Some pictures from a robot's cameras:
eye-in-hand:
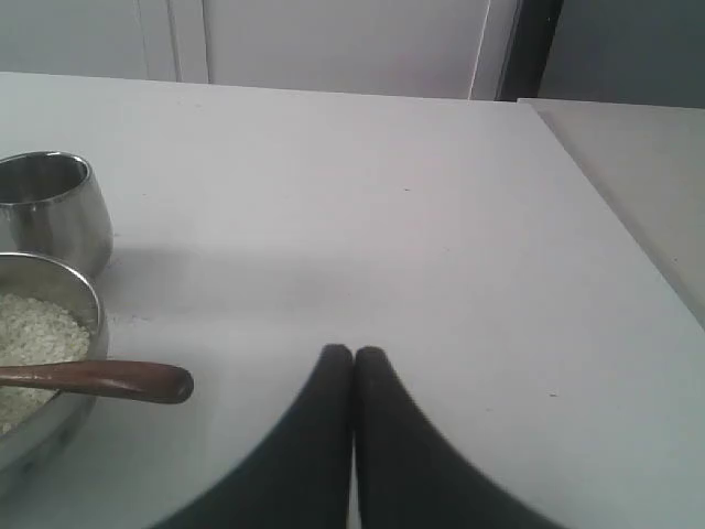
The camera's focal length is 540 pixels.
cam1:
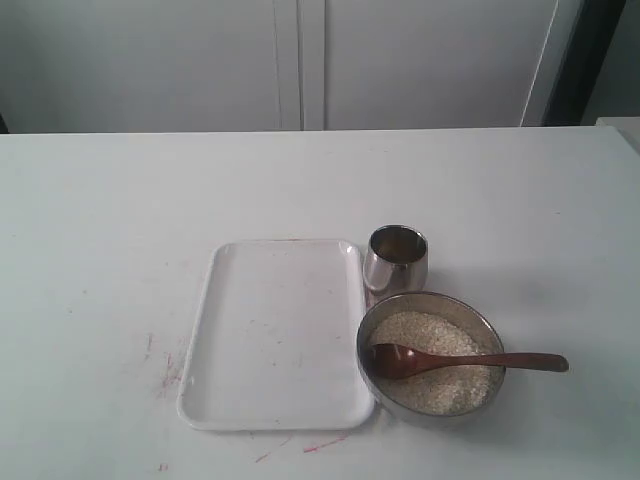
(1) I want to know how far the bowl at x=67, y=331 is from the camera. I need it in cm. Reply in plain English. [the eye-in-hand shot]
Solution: The camera sees the bowl at x=67, y=331 at a depth of 29.2 cm.
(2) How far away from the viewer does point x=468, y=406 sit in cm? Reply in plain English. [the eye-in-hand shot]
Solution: In camera coordinates, point x=468, y=406 has a depth of 33.0 cm.
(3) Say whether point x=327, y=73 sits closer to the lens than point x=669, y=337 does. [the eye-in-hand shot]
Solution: No
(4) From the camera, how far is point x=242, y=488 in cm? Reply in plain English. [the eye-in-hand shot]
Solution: The camera sees point x=242, y=488 at a depth of 6.6 cm.
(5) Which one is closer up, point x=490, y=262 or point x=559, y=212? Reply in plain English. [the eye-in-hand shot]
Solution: Of point x=490, y=262 and point x=559, y=212, the one in front from the camera's view is point x=490, y=262.
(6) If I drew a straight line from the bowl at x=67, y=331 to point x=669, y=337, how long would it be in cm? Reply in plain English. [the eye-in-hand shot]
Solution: Taking depth into account, the bowl at x=67, y=331 and point x=669, y=337 are 39.2 cm apart.
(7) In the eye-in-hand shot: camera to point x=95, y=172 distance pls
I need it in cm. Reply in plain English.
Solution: Along the camera's viewing axis, point x=95, y=172 is 53.4 cm out.
